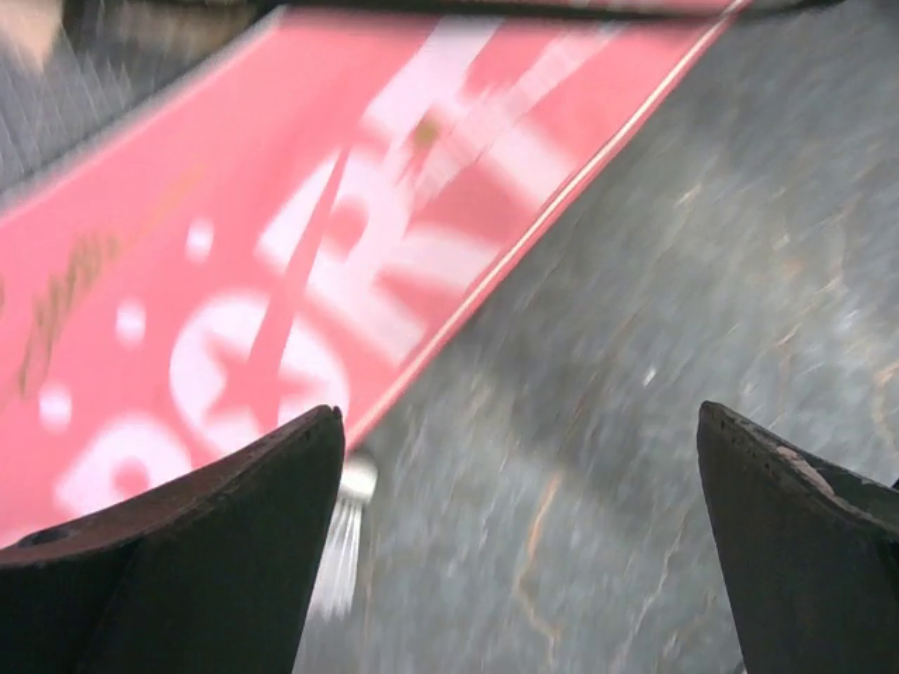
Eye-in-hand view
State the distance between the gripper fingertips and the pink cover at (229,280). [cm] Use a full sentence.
The gap from the gripper tips to the pink cover is around 24.3 cm.
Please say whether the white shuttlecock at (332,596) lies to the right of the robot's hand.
No.
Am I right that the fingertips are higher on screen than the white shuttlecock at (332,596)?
Yes.
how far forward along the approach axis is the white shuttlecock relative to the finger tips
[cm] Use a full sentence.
The forward distance from the fingertips along the approach axis to the white shuttlecock is 3.5 cm.
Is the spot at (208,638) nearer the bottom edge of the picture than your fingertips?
Yes.
